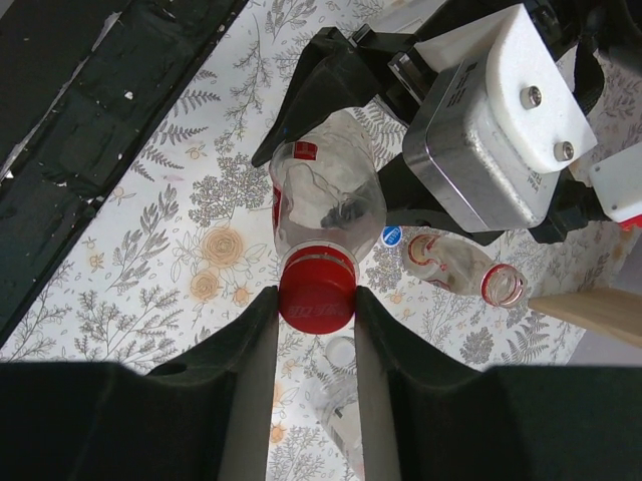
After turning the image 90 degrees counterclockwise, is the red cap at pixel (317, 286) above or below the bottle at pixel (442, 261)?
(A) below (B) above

(A) below

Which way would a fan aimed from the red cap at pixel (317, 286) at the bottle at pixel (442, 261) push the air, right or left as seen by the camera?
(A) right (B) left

(A) right

